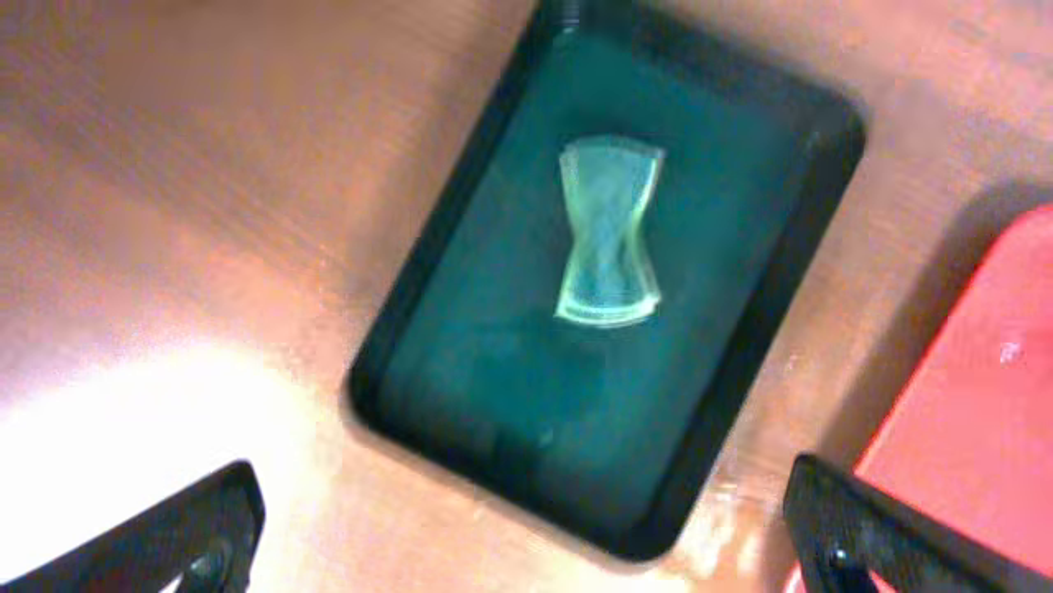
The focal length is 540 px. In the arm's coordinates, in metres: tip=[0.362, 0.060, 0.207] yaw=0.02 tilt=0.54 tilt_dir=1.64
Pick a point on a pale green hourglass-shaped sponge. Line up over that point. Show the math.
Pale green hourglass-shaped sponge: pixel (607, 231)
Spot straight below the gripper: (534, 387)
Gap right in the image ≈ 0.039 m
Gap up in the image ≈ 0.086 m
Image right, in the arm's axes = (cos(yaw), sin(yaw)) = (cos(0.02), sin(0.02)) = (1.000, 0.020)
Image up, in the arm's axes = (-sin(yaw), cos(yaw)) = (-0.020, 1.000)
Move = gap right × image right + gap up × image up = 0.039 × (1.000, 0.020) + 0.086 × (-0.020, 1.000) = (0.037, 0.087) m
Goal = tip + move = (0.362, 0.060) + (0.037, 0.087) = (0.399, 0.147) m
Length of the move = √(0.037² + 0.087²) = 0.095 m
Lined up to begin with (within 0.02 m)? 0.095 ≥ 0.02, so no
